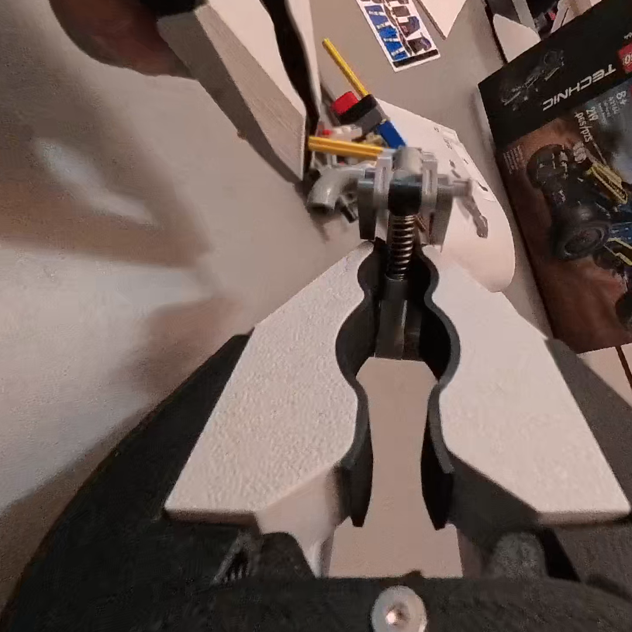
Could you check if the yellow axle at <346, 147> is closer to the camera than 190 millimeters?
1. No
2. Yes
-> 2
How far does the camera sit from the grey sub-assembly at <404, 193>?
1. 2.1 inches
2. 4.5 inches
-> 2
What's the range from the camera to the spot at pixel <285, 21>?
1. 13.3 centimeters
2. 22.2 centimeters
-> 1
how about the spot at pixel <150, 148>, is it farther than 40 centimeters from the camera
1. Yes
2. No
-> 2
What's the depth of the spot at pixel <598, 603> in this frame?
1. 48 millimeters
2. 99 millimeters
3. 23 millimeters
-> 1
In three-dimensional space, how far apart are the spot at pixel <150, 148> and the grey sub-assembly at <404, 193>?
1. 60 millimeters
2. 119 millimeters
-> 2
